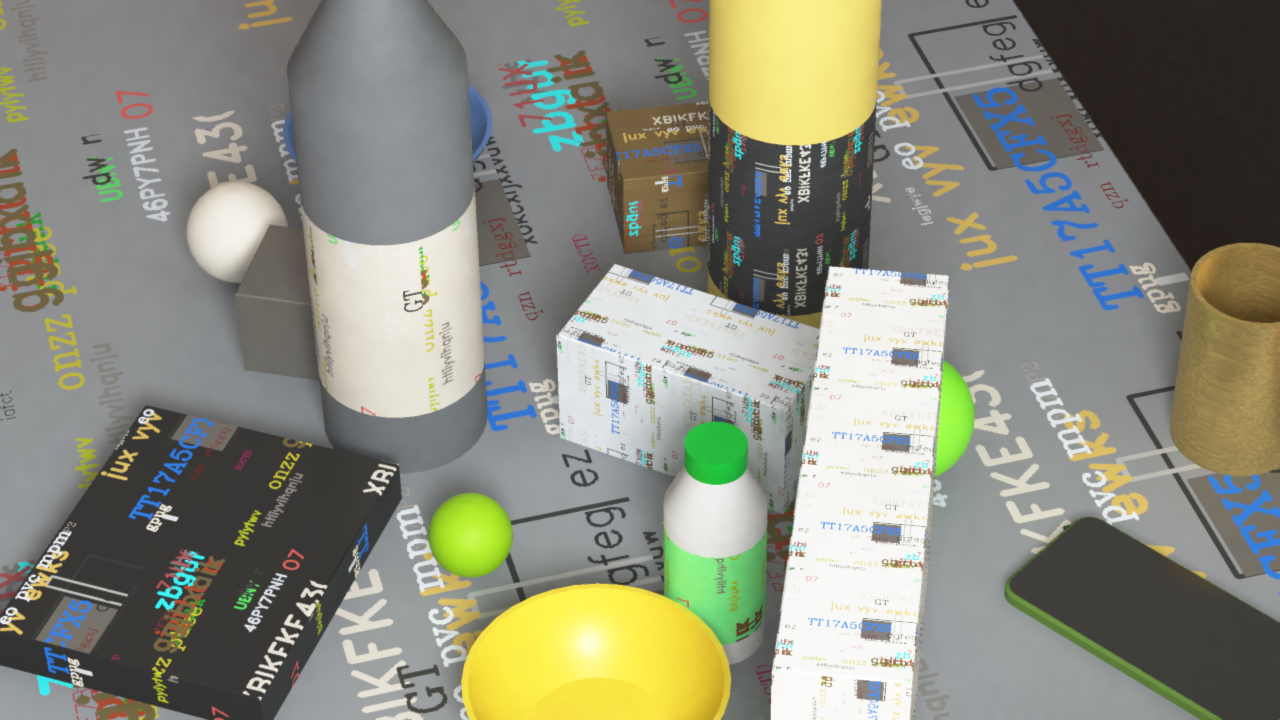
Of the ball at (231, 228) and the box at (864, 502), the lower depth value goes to the box.
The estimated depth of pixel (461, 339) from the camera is 1.57 metres.
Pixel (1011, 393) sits 1.66 metres from the camera.
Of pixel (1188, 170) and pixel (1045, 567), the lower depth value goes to pixel (1045, 567).
